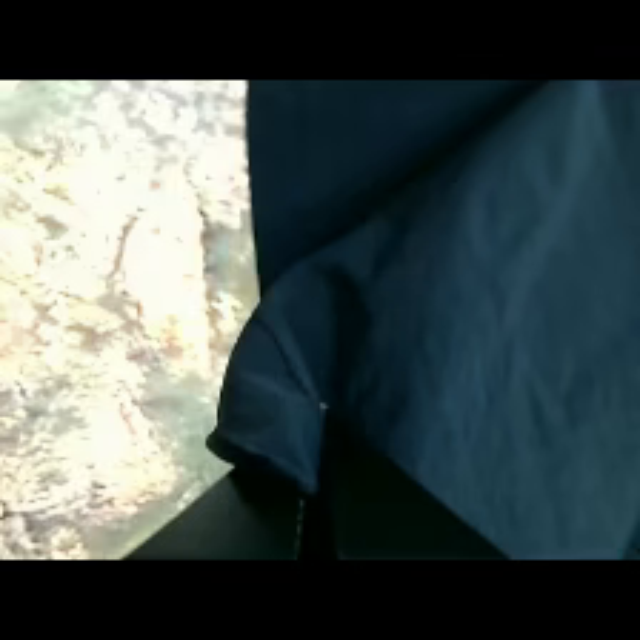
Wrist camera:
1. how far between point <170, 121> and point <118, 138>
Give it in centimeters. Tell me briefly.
Close to 1.7 cm.
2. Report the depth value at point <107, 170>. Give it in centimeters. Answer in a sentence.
The camera is 21.1 cm from point <107, 170>.
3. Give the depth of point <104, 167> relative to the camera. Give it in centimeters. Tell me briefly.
21.1 cm.
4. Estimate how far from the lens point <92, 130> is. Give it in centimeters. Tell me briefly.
Around 20.8 cm.
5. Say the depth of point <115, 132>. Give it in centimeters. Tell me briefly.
21.0 cm from the camera.
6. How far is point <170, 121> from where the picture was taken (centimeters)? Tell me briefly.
21.6 cm, roughly.
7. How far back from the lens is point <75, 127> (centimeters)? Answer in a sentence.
It's roughly 20.7 cm from the lens.
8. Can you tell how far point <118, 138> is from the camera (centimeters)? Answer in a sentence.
The camera is 21.1 cm from point <118, 138>.
